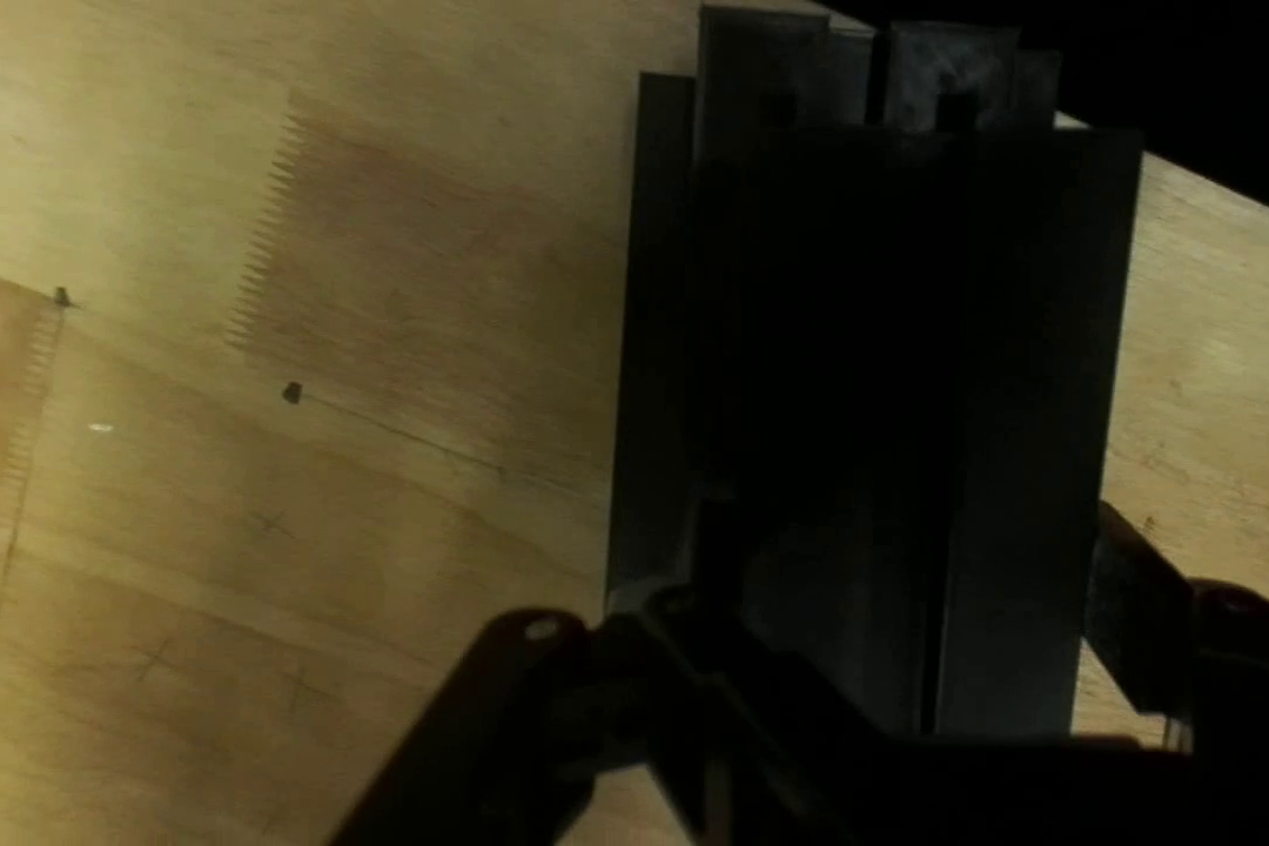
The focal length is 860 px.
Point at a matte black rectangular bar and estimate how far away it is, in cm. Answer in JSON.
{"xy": [1056, 178], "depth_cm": 13.1}
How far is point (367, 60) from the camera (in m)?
0.223
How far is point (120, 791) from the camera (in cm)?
27.3
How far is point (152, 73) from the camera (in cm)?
22.3
